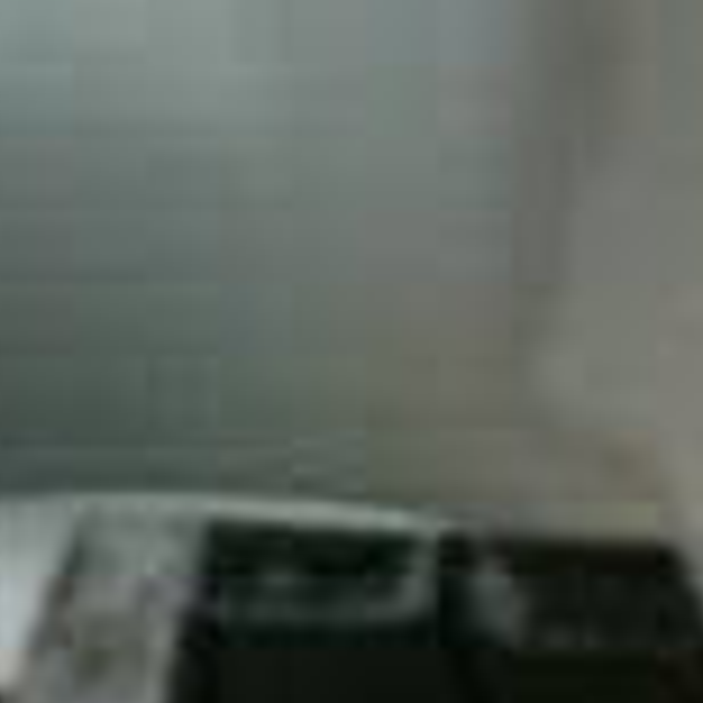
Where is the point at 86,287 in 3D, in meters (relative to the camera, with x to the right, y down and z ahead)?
(-0.015, -0.004, 0.079)

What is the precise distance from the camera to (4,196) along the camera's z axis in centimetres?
7.7

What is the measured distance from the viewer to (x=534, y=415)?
7.9 cm

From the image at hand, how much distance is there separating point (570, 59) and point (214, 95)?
0.02 metres

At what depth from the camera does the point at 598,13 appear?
7.1cm

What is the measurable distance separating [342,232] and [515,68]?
1.3 cm

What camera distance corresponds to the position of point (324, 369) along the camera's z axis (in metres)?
0.08

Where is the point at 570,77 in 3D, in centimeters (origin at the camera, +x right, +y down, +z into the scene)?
(1.1, -1.4, 7.2)

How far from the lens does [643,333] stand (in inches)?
3.02

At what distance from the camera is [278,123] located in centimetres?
7.5

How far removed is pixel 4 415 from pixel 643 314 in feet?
0.12

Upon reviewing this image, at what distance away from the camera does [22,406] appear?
0.267ft

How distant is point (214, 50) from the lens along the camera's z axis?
0.241ft

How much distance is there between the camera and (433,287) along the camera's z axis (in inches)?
3.03

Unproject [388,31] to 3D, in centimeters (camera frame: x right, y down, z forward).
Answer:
(0.2, -1.6, 7.2)
